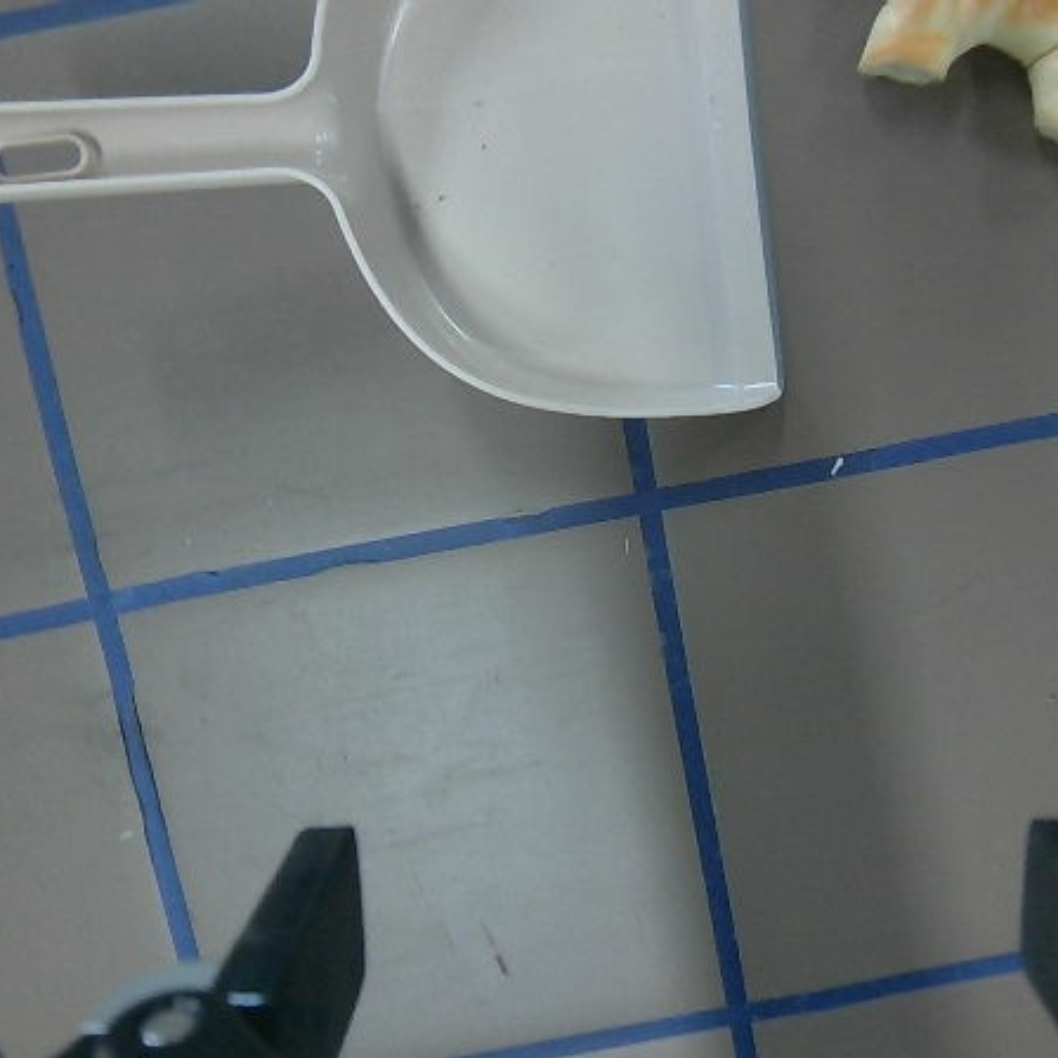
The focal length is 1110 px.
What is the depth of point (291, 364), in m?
0.46
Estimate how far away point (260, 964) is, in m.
0.11
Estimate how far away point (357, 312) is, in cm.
46.0
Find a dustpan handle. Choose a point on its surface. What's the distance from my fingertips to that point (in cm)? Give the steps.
Where the fingertips would meet: pixel (691, 832), depth ≈ 15.9 cm
Dustpan handle: pixel (90, 147), depth ≈ 37.6 cm
Forward = object depth − fingertip depth = 37.6 − 15.9 = 21.7 cm
Right of the fingertips ≈ -18.9 cm
Down from the fingertips ≈ -18.1 cm
Distance = √(forward² + right² + down²) = √(21.7² + (-18.9)² + (-18.1)²) = 34.0 cm
